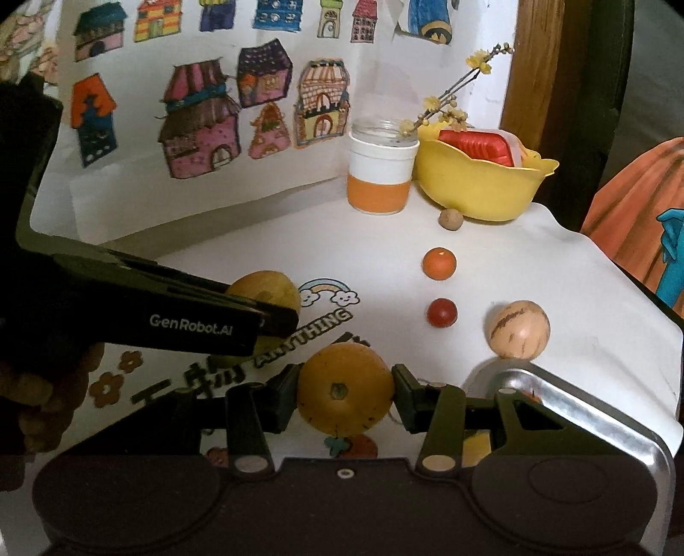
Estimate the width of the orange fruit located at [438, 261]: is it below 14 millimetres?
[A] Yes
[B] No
B
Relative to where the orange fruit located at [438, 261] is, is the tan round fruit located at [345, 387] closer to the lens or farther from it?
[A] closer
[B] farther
A
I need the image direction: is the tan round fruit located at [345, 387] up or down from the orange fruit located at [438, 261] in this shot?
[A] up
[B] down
B
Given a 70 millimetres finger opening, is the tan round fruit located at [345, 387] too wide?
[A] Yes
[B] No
B
